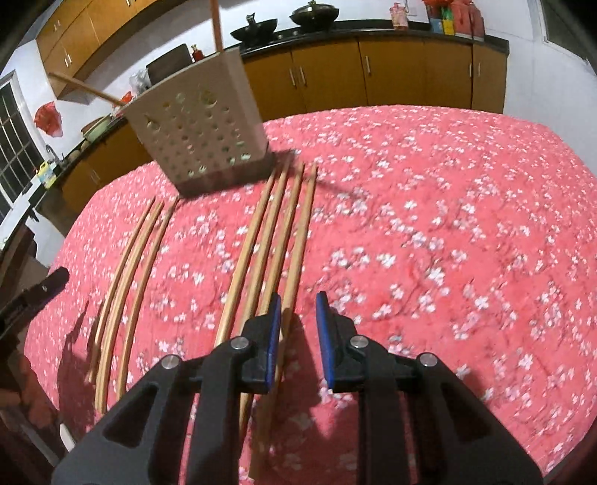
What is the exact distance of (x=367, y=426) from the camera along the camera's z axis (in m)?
0.043

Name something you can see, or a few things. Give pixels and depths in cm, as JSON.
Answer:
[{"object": "red flowery cloth", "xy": [428, 223], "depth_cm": 15.7}]

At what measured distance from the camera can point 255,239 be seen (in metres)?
0.189

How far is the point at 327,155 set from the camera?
0.247 meters

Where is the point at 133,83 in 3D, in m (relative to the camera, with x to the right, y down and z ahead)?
(-1.412, -1.374, 1.216)

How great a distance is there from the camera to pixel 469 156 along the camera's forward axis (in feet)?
0.655

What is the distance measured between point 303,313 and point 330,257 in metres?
0.044

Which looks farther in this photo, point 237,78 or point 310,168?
point 310,168

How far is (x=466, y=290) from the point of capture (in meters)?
0.118

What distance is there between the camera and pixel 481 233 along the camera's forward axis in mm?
138

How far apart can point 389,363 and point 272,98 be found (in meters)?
1.416

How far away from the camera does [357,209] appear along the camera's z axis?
0.603 ft

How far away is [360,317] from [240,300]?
0.084m

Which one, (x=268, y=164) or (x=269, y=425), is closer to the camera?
(x=269, y=425)

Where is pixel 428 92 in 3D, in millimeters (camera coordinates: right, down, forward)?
(831, -957, 1041)

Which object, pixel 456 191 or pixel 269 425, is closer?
pixel 269 425

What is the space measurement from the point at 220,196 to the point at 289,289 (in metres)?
0.150

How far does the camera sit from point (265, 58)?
0.947 meters
